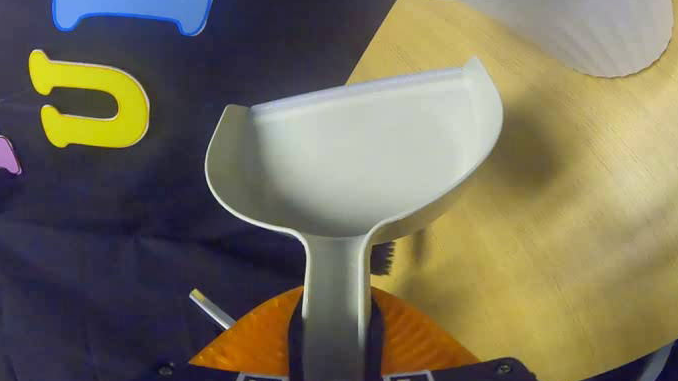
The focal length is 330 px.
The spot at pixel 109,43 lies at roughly 39.5 centimetres from the camera.
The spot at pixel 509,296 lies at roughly 34.5 centimetres from the camera.
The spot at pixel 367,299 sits 11.8 centimetres from the camera.
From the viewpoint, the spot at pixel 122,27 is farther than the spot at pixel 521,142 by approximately 5.0 centimetres.
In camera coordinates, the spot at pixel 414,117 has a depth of 20.4 centimetres.
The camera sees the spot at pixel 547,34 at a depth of 17.0 centimetres.
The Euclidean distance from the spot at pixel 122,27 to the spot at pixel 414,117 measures 52.1 centimetres.
